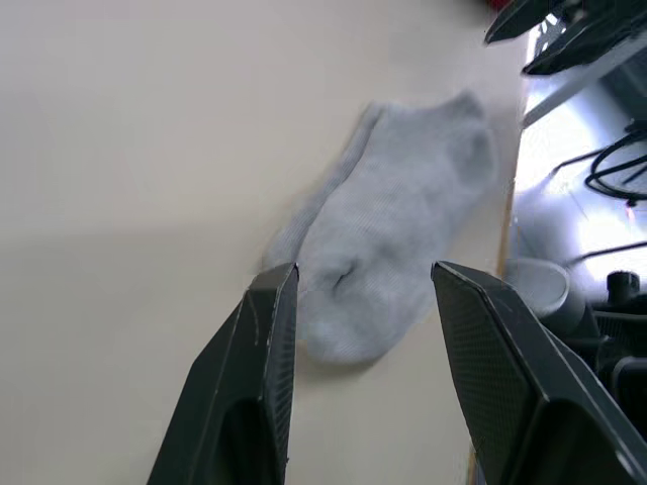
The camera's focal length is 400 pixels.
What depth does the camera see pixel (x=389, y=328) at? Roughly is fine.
Somewhere near 16cm.
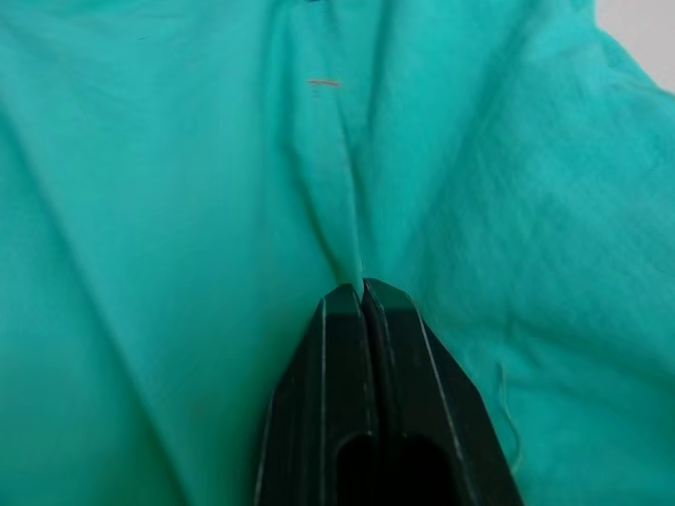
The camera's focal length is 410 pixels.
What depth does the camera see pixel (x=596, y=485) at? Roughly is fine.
Somewhere near 7cm.
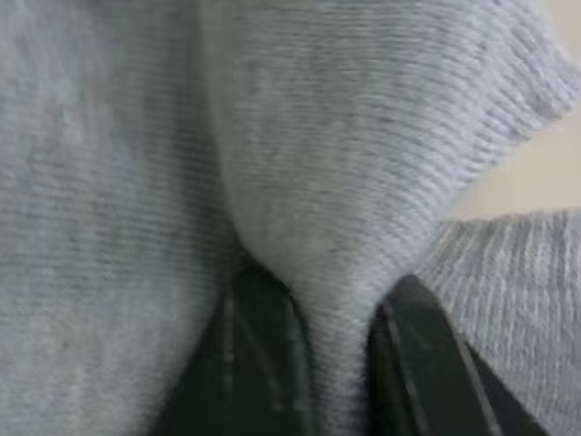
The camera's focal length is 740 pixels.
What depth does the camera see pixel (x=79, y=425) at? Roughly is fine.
Somewhere near 7cm.
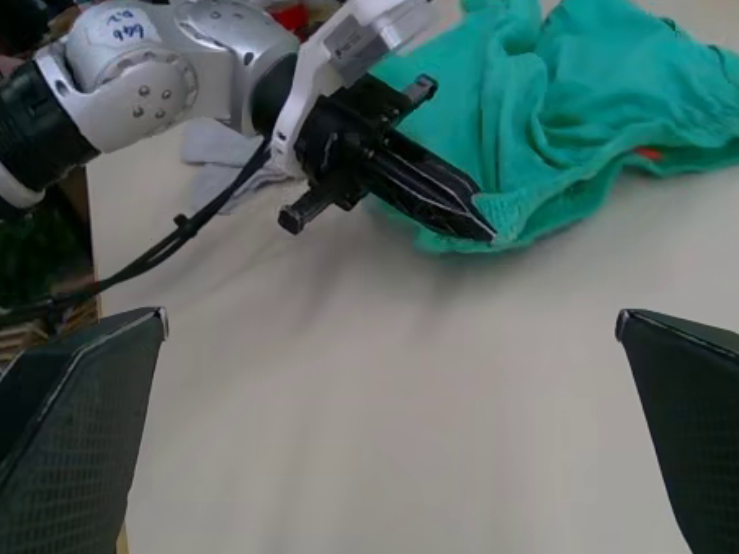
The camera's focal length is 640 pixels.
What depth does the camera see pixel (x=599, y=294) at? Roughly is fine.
Somewhere near 29cm.
